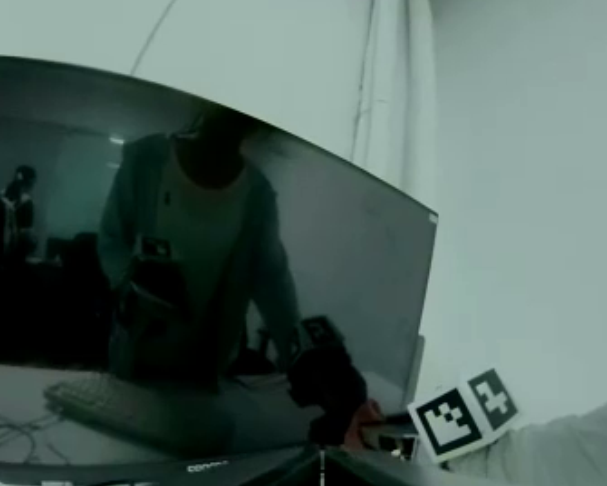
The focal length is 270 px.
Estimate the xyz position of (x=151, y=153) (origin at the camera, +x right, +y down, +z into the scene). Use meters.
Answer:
(-0.127, -0.080, 0.223)

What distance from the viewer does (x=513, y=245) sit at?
2.216 feet

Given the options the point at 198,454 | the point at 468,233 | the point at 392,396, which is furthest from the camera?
the point at 468,233

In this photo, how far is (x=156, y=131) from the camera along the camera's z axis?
22.6 cm

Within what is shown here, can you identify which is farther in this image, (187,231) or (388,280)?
(388,280)

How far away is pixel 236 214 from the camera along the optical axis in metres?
0.257

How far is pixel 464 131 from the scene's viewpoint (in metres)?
0.895

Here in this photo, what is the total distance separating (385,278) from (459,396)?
0.186m

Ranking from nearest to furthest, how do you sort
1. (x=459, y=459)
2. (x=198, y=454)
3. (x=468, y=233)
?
(x=459, y=459)
(x=198, y=454)
(x=468, y=233)

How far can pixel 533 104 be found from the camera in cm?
73.1

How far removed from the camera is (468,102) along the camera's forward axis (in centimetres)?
91.5

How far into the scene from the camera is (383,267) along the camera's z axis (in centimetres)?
34.8

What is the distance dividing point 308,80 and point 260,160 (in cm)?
51.8

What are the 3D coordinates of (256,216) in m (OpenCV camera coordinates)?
(-0.045, -0.026, 0.267)

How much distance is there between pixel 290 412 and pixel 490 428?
208 millimetres

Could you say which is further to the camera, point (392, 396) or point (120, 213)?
point (392, 396)

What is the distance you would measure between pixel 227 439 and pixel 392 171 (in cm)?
80.0

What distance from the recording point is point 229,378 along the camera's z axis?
0.239 m

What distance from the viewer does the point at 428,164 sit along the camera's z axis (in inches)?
30.05

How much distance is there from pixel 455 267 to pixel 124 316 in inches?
33.78

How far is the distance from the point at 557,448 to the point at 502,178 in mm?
836

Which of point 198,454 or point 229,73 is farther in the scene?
point 229,73

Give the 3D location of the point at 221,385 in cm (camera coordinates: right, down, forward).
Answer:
(-8.1, 13.3, 23.4)
